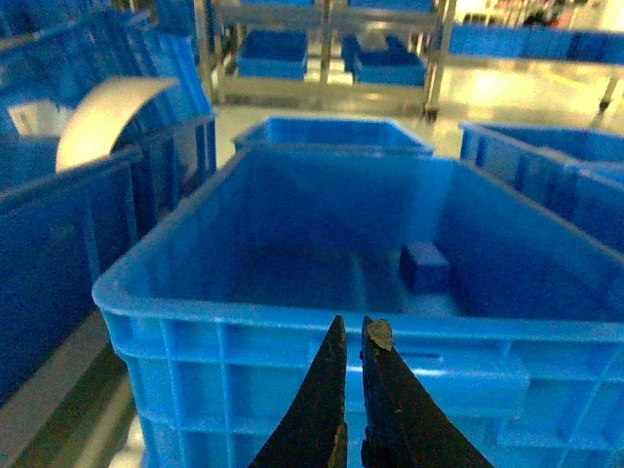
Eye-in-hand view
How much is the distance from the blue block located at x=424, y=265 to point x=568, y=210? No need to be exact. Somewhere around 240 mm.
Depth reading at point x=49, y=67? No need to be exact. Somewhere near 537 mm.
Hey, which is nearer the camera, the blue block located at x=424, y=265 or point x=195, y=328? Point x=195, y=328 is closest.
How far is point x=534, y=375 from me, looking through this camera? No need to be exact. It's roughly 188 mm from the lens.
